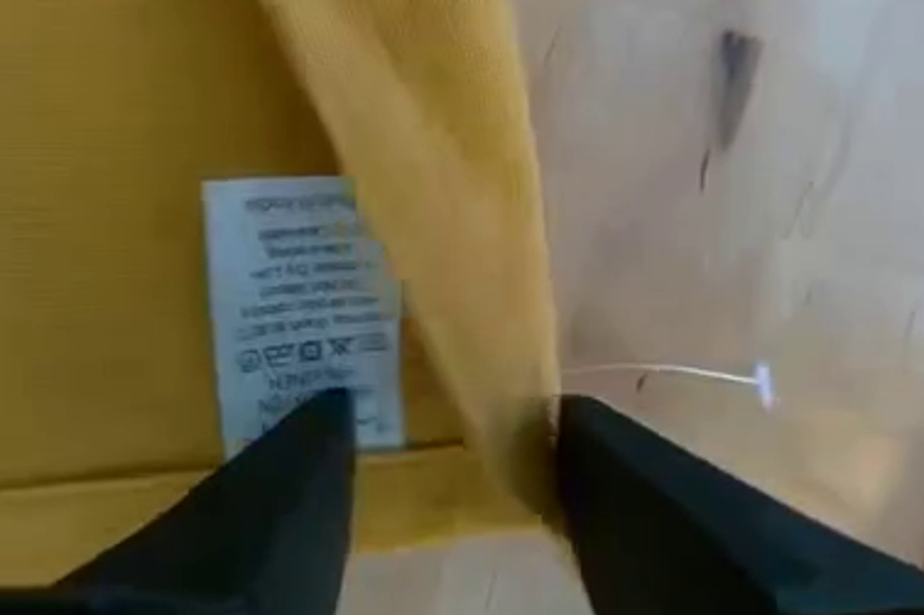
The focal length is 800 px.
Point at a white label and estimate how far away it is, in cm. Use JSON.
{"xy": [305, 290], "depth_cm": 10.1}
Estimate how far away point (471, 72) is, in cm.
10.0
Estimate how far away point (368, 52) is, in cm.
9.7
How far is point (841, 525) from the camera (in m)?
0.14
